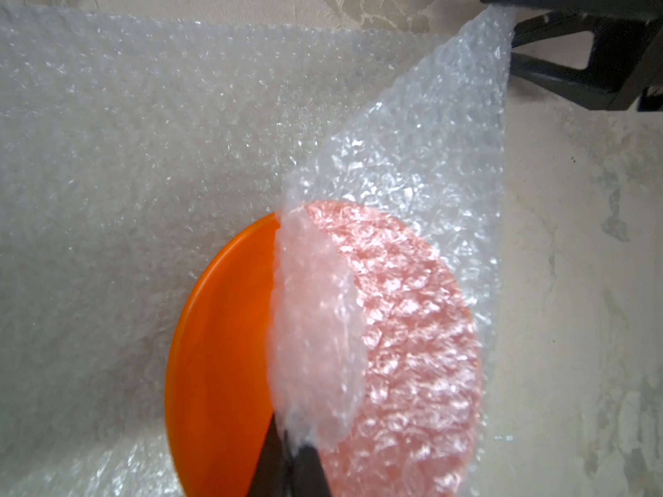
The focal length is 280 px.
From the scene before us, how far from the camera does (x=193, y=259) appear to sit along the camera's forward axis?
0.13 meters

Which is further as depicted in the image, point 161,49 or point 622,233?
point 622,233

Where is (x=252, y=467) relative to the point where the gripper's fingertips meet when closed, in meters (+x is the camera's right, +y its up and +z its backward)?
(-0.019, -0.034, -0.015)

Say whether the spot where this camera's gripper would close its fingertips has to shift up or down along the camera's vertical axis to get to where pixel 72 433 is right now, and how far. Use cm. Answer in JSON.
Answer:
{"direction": "down", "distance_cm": 2.6}

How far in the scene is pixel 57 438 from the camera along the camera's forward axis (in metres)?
0.10

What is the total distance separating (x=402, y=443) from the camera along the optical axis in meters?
0.11

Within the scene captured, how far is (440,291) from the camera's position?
0.407ft

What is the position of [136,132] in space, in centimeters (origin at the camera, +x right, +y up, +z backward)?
(-9.3, 5.2, -11.9)

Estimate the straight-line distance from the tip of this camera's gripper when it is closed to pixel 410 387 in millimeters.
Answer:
47

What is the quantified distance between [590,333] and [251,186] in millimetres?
264

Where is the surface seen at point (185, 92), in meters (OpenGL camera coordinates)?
(-0.073, 0.073, -0.128)

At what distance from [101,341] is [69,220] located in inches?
2.05

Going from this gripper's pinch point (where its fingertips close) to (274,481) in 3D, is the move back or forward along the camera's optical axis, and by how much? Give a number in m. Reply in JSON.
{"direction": "back", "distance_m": 0.034}

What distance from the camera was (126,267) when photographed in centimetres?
11.6

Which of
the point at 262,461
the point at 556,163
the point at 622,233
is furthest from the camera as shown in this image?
the point at 622,233

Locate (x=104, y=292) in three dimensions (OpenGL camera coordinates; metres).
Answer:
(-0.102, -0.019, -0.112)

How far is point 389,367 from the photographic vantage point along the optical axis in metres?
0.11

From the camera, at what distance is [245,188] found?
0.14 metres

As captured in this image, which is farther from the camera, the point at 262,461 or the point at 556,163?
the point at 556,163

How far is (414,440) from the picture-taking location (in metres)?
0.11

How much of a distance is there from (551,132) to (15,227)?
1.081 ft

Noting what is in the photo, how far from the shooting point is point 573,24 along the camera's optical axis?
0.20m

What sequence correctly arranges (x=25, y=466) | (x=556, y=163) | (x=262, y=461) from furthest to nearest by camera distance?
(x=556, y=163) → (x=25, y=466) → (x=262, y=461)

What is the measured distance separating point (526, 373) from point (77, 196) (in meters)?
0.28

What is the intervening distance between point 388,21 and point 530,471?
28.8 centimetres
